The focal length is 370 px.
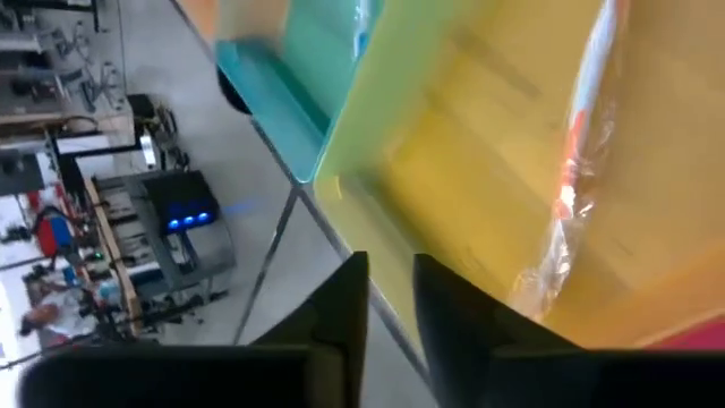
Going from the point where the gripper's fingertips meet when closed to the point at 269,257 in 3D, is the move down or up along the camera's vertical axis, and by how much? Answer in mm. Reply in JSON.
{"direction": "down", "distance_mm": 327}

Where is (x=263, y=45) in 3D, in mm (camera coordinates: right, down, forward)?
(-106, -167, 379)

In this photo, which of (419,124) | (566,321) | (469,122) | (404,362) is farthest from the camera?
(404,362)

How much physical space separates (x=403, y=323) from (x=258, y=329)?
3033mm

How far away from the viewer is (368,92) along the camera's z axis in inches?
9.02

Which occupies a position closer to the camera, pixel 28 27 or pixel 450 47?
pixel 450 47

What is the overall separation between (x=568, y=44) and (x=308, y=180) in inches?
7.43

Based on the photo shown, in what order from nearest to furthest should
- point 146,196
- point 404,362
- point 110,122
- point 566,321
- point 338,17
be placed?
point 566,321
point 338,17
point 404,362
point 146,196
point 110,122

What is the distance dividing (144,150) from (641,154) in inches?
162.04

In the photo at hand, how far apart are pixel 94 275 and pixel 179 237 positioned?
2.140ft

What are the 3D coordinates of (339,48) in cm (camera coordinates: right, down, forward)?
(-2.2, -13.8, 31.7)

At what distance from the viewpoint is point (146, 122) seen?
3544 mm

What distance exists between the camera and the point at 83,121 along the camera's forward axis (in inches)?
142.93

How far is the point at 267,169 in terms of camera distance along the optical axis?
2.22m

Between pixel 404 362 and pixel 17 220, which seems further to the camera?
pixel 17 220

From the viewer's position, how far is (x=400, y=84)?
0.797 ft

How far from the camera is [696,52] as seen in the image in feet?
0.50

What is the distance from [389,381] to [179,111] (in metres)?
2.79

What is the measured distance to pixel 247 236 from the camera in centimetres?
271.8

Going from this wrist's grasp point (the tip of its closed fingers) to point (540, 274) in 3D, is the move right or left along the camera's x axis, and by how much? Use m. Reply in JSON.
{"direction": "right", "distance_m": 0.094}

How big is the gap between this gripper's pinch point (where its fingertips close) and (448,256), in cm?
17.8

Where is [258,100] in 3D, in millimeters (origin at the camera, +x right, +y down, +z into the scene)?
(-97, -98, 334)

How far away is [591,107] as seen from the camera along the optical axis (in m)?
0.18

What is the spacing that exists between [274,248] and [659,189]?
93.52 inches

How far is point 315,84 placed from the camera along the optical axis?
0.35 m

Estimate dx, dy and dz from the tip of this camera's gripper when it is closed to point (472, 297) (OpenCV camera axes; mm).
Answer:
(12, 0, -34)

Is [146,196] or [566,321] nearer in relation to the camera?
[566,321]
